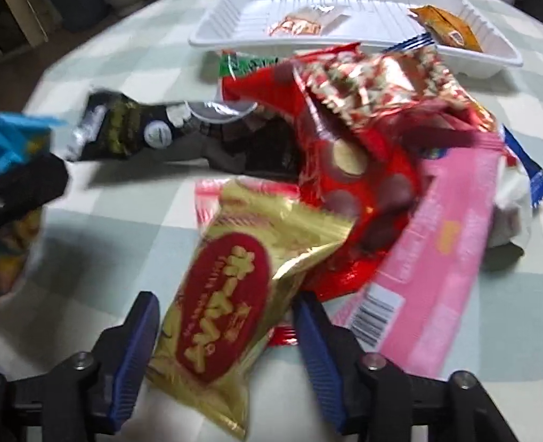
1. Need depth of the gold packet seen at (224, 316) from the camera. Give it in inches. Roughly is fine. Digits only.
4
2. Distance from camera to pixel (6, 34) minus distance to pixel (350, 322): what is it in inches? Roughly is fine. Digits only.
69
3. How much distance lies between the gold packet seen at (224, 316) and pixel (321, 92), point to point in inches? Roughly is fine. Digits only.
3
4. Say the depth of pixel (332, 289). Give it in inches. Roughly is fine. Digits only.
5
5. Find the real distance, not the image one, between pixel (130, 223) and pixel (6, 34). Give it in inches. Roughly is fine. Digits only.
131
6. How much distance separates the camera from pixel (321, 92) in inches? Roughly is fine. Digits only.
4
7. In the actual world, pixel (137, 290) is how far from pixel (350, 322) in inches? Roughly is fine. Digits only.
4
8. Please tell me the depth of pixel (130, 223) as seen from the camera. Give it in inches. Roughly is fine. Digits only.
6
